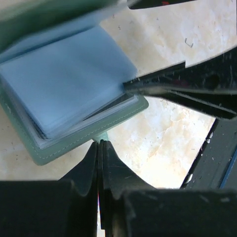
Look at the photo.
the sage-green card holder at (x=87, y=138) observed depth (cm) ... 14.6
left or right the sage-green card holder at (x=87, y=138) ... left
